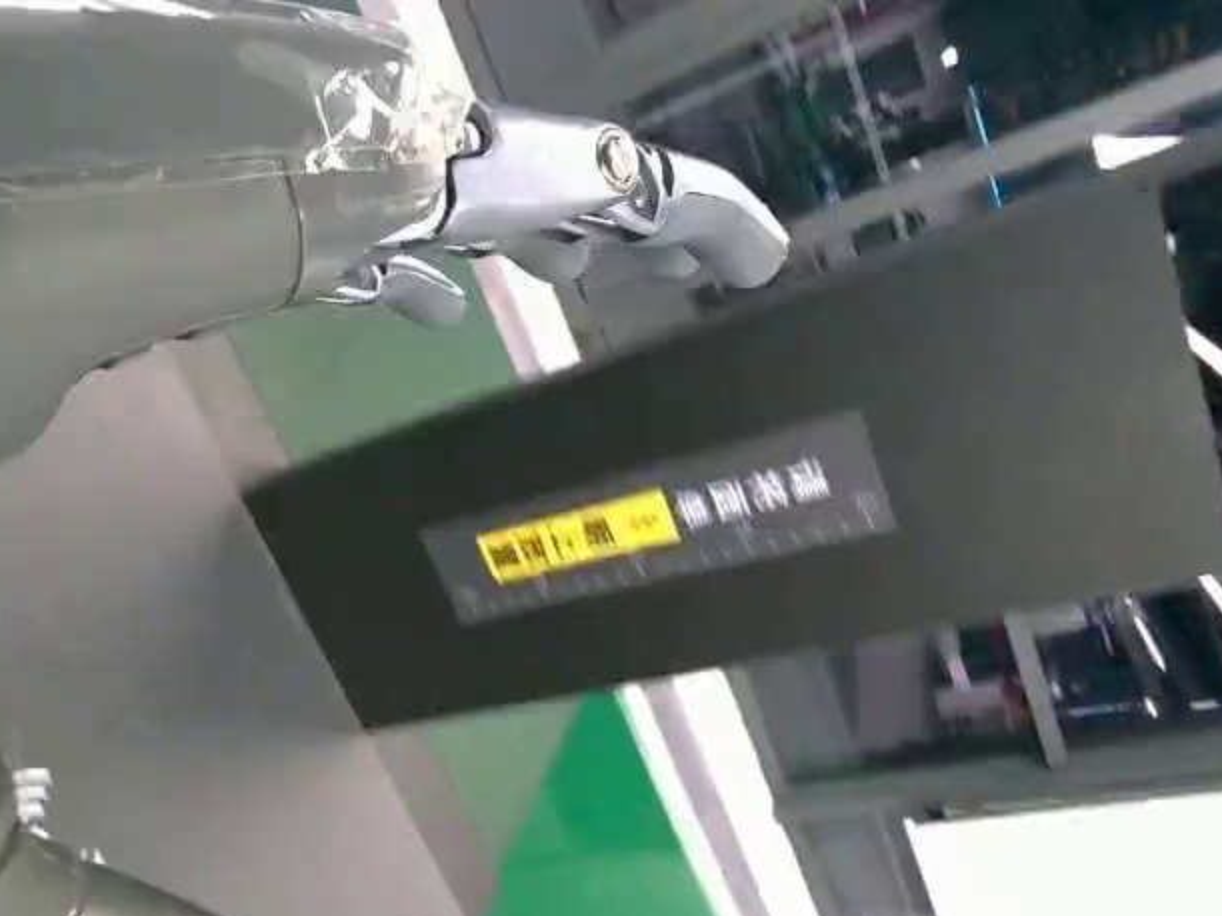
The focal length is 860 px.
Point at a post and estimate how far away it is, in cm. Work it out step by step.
Position in the image: (747, 523)
Opposite edges: (823, 279), (948, 622)
Apparent size = sqrt((948 - 823)^2 + (622 - 279)^2) = 365 px
Real size ≈ 14.5 cm
Depth = focal length * real size / apparent size = 860 * 14.5 / 365 = 34.2 cm
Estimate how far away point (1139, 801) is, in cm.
232.4
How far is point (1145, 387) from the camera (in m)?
0.285
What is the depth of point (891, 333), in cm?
30.7
